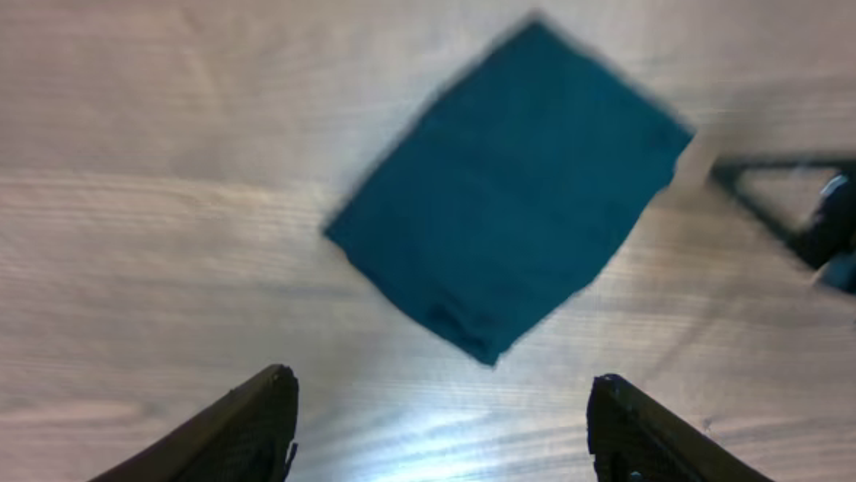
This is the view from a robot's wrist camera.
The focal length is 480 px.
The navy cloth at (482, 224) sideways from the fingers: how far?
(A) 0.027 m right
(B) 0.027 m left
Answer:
A
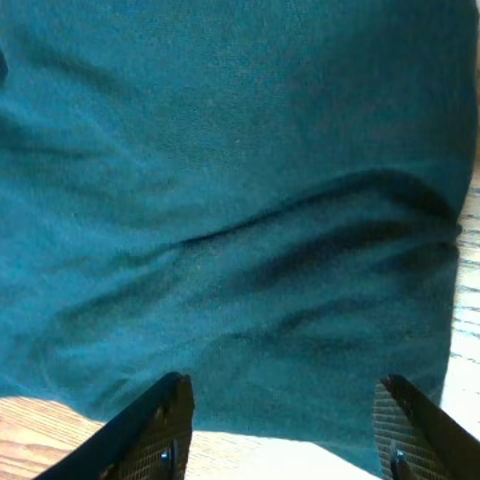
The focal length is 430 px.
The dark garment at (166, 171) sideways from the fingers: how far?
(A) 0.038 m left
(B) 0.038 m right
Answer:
A
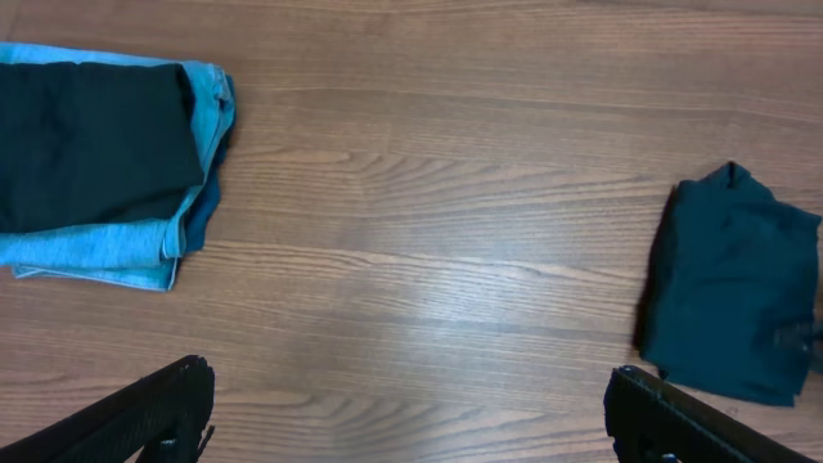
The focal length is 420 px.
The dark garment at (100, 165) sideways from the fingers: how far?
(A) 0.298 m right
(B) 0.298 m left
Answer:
B
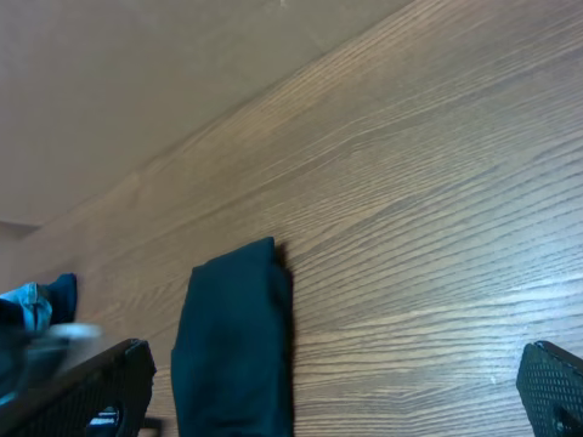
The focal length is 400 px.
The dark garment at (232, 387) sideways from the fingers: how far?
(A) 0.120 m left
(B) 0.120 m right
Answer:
A
